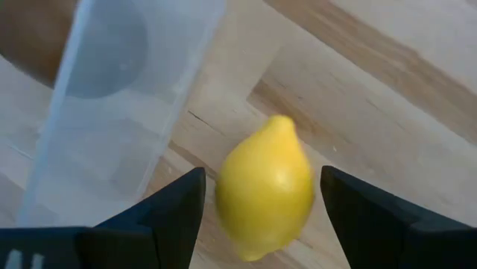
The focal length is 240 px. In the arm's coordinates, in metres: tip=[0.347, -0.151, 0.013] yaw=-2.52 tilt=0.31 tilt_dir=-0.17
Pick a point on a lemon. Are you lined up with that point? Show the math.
Lemon: pixel (265, 186)
Spot straight below the gripper: (266, 176)
Error right in the picture ≈ 0.001 m
Error up in the picture ≈ 0.000 m
Picture right, in the arm's axes = (cos(yaw), sin(yaw)) = (cos(-2.52), sin(-2.52)) = (-0.813, -0.582)
Picture up, in the arm's axes = (-sin(yaw), cos(yaw)) = (0.582, -0.813)
Move = error right × picture right + error up × picture up = 0.001 × (-0.813, -0.582) + 0.000 × (0.582, -0.813) = (-0.001, -0.001) m
Goal = tip + move = (0.347, -0.151) + (-0.001, -0.001) = (0.346, -0.152) m
Distance to move = √((-0.001)² + (-0.001)²) = 0.001 m
Lined up (within 0.02 m)? 0.001 < 0.02, so yes
